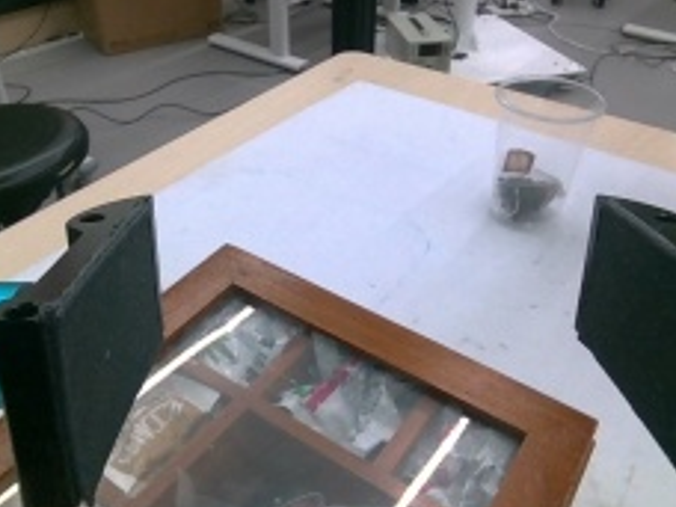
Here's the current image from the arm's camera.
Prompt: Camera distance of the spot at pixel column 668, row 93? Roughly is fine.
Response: 226 cm

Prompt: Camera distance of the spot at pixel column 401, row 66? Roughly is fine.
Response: 74 cm

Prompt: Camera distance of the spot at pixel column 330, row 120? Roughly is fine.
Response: 60 cm

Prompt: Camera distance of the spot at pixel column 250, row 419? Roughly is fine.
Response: 27 cm

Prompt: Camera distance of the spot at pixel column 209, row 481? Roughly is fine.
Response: 24 cm

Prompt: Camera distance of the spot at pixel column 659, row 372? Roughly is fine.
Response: 9 cm

